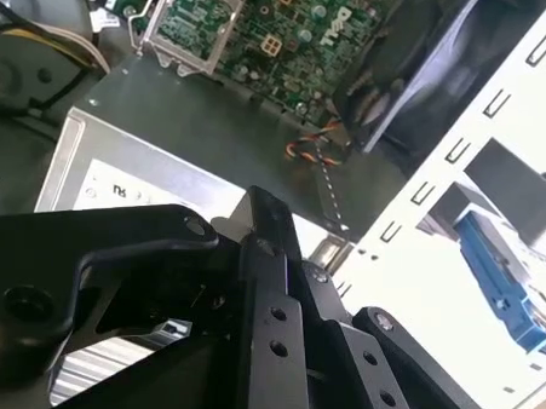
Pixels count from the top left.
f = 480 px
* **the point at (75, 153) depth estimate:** 20.8 cm
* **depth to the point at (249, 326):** 8.3 cm
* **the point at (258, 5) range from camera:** 31.6 cm
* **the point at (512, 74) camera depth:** 18.5 cm
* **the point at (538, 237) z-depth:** 25.7 cm
